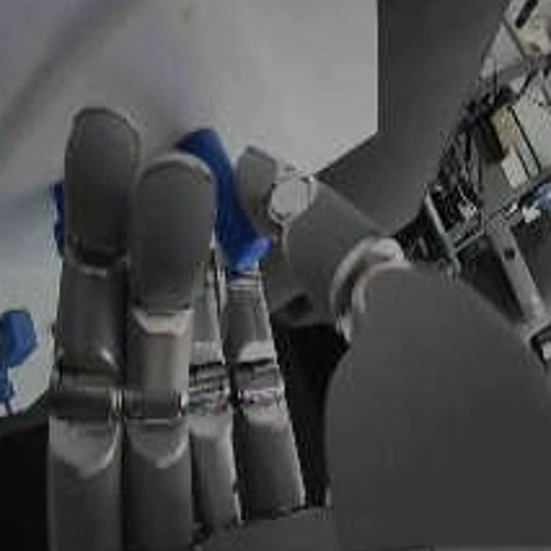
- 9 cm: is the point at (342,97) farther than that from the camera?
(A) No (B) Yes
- B
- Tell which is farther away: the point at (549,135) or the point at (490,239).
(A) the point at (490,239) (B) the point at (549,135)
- B
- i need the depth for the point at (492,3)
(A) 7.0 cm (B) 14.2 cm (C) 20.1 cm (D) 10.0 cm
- B
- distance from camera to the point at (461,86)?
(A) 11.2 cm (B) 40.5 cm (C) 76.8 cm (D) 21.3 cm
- D
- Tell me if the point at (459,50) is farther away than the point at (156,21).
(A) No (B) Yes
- B
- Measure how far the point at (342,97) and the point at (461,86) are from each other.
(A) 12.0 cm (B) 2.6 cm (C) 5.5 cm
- A
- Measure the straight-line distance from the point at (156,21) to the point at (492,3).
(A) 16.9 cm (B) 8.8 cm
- A
